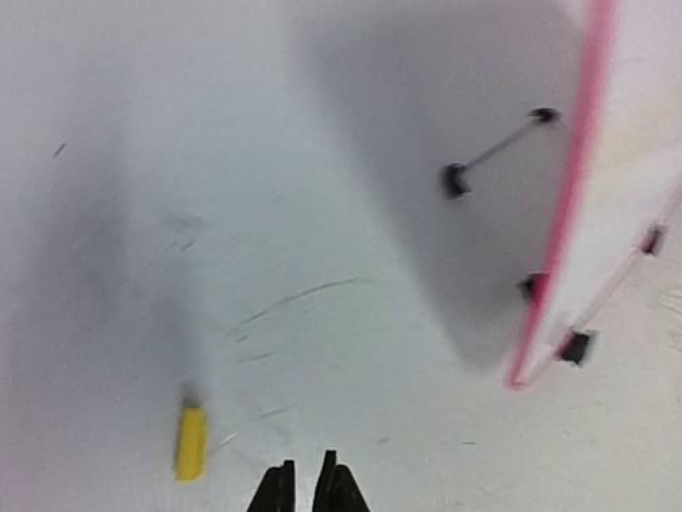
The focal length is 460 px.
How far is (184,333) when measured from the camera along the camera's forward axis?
249 millimetres

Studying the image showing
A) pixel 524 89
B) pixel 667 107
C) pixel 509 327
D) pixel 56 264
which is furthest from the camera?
pixel 524 89

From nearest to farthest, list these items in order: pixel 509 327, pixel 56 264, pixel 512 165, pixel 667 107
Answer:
1. pixel 667 107
2. pixel 56 264
3. pixel 509 327
4. pixel 512 165

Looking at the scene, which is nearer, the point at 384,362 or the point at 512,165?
the point at 384,362

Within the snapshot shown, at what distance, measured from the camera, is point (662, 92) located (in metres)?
0.186

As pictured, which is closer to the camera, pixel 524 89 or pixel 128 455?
pixel 128 455

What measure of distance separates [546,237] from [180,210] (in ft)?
0.903

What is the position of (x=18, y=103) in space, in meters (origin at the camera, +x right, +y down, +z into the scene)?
(-0.223, -0.106, 0.253)

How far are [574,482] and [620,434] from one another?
0.214ft

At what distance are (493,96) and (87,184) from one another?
0.330 metres

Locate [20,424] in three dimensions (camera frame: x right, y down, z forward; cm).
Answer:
(-18.0, 9.8, 20.5)

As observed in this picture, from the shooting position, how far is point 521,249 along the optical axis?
0.335 metres

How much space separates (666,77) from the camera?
18.2 cm

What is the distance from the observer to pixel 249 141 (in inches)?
11.60

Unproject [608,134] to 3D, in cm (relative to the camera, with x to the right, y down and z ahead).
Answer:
(10.2, -4.5, 15.1)

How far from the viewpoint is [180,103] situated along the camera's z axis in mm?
288

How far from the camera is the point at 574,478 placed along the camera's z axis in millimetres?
297

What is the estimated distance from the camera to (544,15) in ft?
1.461

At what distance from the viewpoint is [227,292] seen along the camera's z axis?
0.863ft

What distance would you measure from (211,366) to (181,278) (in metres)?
0.054

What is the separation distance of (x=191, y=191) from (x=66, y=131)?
98mm

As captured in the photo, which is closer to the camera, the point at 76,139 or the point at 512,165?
the point at 76,139

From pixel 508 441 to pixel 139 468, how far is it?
23.8 centimetres
